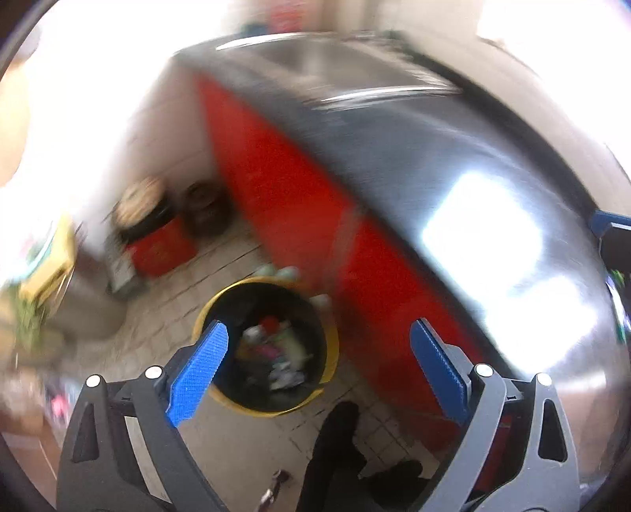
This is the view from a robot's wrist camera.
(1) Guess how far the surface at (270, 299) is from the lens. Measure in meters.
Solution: 0.497 m, roughly.
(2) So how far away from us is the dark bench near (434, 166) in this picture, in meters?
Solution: The dark bench near (434, 166) sits about 0.229 m away.
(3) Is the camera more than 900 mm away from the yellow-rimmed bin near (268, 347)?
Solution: nope
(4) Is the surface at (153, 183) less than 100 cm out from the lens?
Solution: yep
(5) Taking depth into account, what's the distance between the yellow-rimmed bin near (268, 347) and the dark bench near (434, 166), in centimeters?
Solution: Estimated: 51.5 cm.
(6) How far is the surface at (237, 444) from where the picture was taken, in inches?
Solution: The depth is 24.8 in.
